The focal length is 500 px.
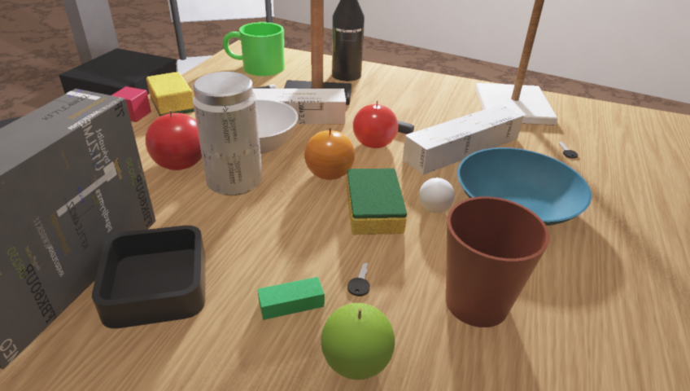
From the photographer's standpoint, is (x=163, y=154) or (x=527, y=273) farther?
(x=163, y=154)

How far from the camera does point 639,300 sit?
51.0cm

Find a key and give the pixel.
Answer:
(360, 283)

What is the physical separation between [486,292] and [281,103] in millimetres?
444

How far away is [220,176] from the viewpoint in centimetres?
61.0

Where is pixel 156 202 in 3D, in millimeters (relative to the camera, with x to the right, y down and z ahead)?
(-234, 9, 618)

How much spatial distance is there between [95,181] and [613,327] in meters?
0.519

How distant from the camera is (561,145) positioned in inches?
29.82

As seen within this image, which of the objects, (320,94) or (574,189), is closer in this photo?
(574,189)

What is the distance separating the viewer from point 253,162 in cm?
61.8

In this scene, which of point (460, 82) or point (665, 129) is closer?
point (665, 129)

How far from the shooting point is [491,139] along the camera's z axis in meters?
0.732

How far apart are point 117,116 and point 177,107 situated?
1.040ft

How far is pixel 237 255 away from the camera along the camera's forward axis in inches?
21.51

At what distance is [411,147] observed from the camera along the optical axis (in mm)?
687

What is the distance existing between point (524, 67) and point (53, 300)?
733 millimetres

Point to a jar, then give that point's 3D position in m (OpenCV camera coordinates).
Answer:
(228,132), at (-0.135, -0.073, 0.574)

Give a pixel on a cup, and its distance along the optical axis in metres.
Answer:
(485, 276), 0.425 metres

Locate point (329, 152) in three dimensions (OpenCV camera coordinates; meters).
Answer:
(-0.020, -0.054, 0.628)

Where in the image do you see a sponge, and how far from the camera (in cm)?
[375, 202], 58.0 cm

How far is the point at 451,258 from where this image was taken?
0.449 meters
